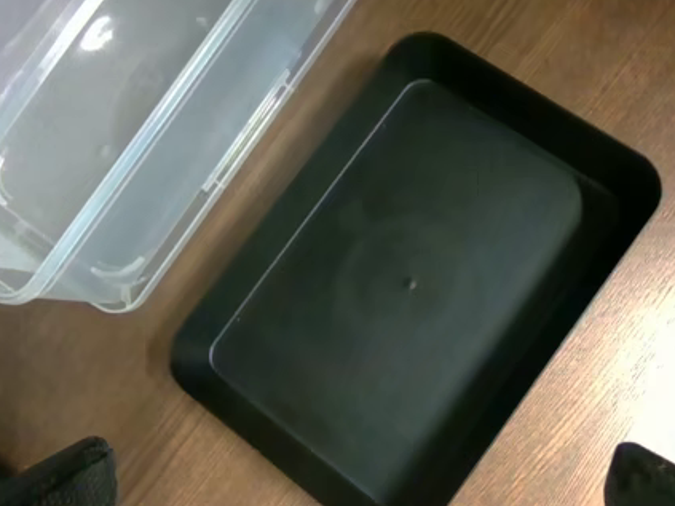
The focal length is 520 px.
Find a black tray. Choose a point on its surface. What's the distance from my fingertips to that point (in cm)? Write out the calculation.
Where the fingertips would meet: pixel (356, 467), depth: about 9.5 cm
Black tray: pixel (371, 336), depth: about 33.9 cm
Forward = object depth - fingertip depth = 33.9 - 9.5 = 24.4 cm
Right of the fingertips: about 0.9 cm
Down from the fingertips: about 0.3 cm
Straight-line distance = sqrt(forward^2 + right^2 + down^2) = sqrt(24.4^2 + 0.9^2 + 0.3^2) = 24.4 cm
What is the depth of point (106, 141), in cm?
38.4
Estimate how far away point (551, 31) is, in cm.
35.9
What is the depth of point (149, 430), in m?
0.349
